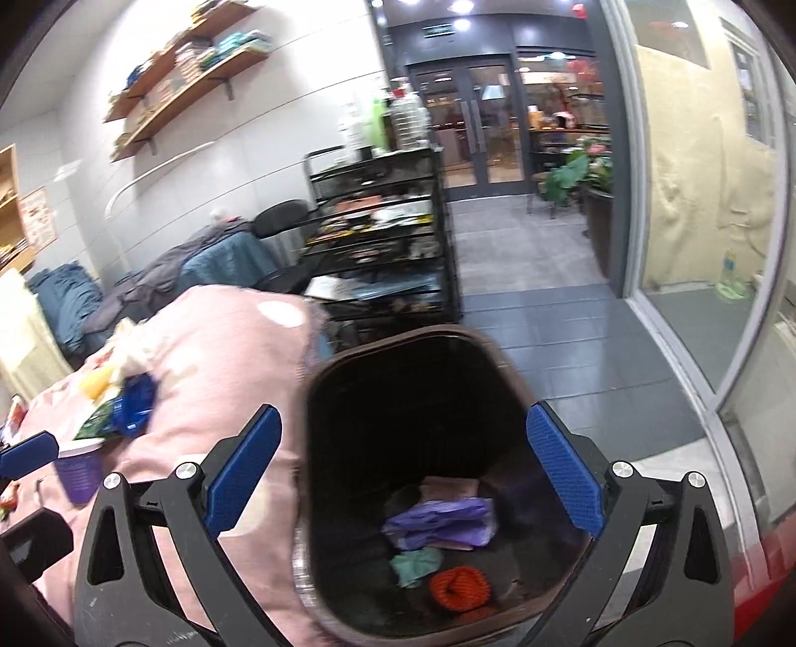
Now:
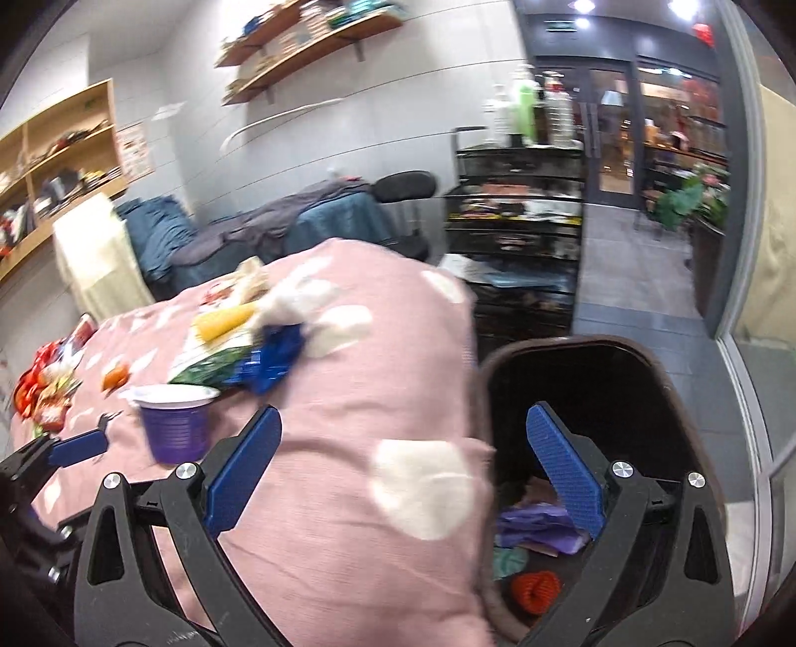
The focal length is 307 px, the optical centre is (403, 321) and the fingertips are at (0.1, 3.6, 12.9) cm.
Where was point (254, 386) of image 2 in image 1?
[123, 430]
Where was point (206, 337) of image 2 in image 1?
[92, 396]
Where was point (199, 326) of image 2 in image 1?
[84, 387]
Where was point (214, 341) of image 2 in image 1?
[98, 398]
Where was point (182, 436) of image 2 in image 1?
[83, 478]
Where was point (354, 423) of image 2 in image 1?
[173, 446]
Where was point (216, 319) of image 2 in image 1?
[93, 379]
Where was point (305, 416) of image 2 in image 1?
[142, 445]
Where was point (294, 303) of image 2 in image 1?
[135, 355]
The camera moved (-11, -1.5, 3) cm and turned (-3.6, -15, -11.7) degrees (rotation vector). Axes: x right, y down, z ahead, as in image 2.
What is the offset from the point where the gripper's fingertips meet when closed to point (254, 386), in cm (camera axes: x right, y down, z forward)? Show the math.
In image 1: (123, 430)
Lens distortion: too large to triangulate
Depth by eye ≈ 24.0 cm
Right of the camera ≈ -13.0 cm
Down from the camera ≈ 5.7 cm
From the fingertips = (right, down, depth) − fingertips = (-13.0, 5.7, 24.0) − (0.1, 3.6, 12.9) = (-13.1, 2.1, 11.1) cm
Between the fingers? no
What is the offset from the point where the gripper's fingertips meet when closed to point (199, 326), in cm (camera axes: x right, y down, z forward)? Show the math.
In image 1: (84, 387)
Lens distortion: too large to triangulate
Depth by eye ≈ 27.3 cm
Right of the camera ≈ -21.7 cm
Down from the camera ≈ 0.5 cm
From the fingertips = (right, down, depth) − fingertips = (-21.7, 0.5, 27.3) − (0.1, 3.6, 12.9) = (-21.8, -3.1, 14.4) cm
Between the fingers? no
